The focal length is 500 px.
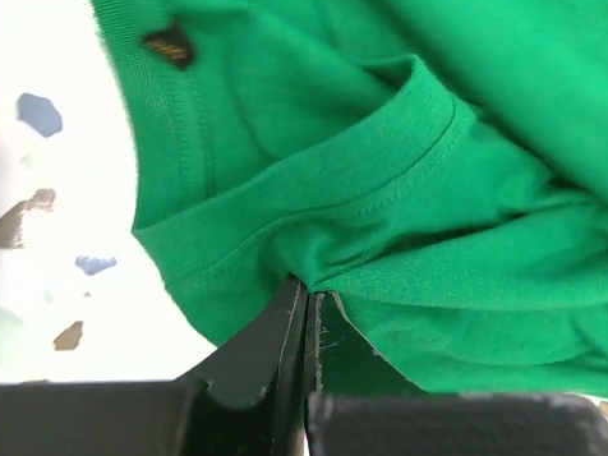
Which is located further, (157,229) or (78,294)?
(78,294)

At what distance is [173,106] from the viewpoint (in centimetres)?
16.2

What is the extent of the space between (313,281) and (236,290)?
0.025 meters

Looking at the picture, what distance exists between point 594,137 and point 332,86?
89 millimetres

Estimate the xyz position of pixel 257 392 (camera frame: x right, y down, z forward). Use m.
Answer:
(-0.006, 0.022, 0.069)

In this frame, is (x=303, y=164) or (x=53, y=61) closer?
(x=303, y=164)

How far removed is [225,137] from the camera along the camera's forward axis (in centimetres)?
16.4

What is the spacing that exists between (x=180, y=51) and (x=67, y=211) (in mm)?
67

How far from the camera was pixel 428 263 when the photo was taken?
0.146m

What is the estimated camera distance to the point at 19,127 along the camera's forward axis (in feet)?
0.548

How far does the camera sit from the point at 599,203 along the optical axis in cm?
17.1

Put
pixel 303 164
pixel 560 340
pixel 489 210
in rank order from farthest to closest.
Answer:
pixel 560 340 > pixel 489 210 > pixel 303 164

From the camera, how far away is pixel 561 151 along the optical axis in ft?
0.533

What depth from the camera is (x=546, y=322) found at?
17.6cm

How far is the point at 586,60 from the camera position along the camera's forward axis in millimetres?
160

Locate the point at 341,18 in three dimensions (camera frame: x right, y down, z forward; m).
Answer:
(0.013, -0.072, 0.167)

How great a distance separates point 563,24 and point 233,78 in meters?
0.115

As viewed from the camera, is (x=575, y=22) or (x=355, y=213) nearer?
(x=355, y=213)

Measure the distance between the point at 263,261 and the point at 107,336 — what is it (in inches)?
3.11

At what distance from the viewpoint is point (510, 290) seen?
0.156 meters

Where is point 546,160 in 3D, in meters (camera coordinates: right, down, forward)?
(0.085, -0.024, 0.169)

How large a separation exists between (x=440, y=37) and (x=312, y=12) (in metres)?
0.044

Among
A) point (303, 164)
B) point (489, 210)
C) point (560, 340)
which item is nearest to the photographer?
point (303, 164)
